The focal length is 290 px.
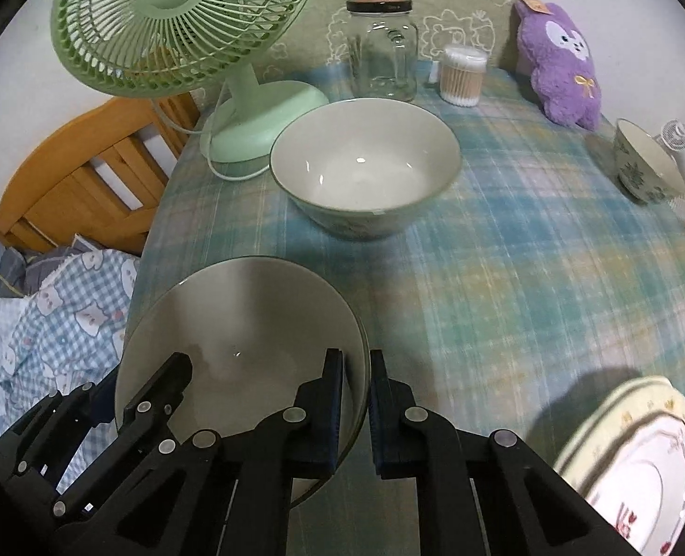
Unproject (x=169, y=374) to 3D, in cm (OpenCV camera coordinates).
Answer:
(-8.5, 4.7, 11.7)

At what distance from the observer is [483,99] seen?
1.007ft

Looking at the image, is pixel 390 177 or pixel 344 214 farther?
pixel 390 177

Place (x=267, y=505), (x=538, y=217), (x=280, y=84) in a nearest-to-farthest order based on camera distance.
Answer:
1. (x=267, y=505)
2. (x=538, y=217)
3. (x=280, y=84)

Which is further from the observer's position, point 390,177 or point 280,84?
point 280,84

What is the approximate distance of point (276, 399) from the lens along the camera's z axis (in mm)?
145

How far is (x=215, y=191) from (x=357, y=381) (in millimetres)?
253

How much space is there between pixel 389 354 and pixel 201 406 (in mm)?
120

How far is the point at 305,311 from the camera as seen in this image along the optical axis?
13.7 centimetres

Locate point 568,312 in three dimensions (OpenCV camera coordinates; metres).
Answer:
(0.174, 0.026, 0.172)

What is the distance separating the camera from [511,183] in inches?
9.20

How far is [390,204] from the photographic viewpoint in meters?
0.217

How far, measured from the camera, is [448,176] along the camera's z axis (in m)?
0.160

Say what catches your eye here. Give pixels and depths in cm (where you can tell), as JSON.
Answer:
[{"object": "purple plush toy", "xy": [563, 63]}, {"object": "glass jar", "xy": [385, 49]}, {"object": "small patterned bowl", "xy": [647, 164]}, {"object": "green fan", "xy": [181, 31]}, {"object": "plaid tablecloth", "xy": [518, 255], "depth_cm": 19.9}]

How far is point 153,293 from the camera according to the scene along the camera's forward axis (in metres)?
0.225

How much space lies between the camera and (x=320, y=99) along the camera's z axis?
1.017ft

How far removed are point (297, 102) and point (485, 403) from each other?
0.356 meters

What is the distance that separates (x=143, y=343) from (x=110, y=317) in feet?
1.842
